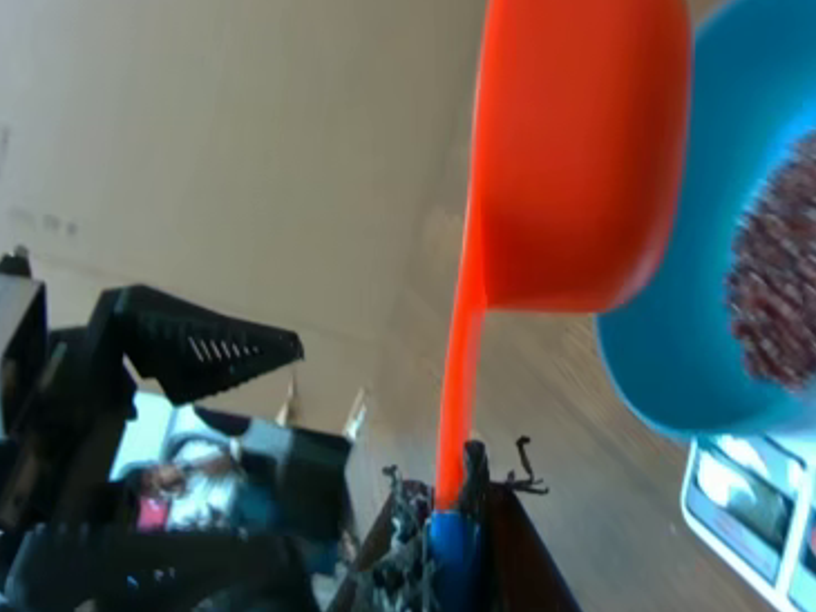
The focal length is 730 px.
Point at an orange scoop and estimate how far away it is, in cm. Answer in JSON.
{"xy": [582, 79], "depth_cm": 10.2}
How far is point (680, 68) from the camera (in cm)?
10.6
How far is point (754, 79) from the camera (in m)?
0.299
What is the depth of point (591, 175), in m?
0.102
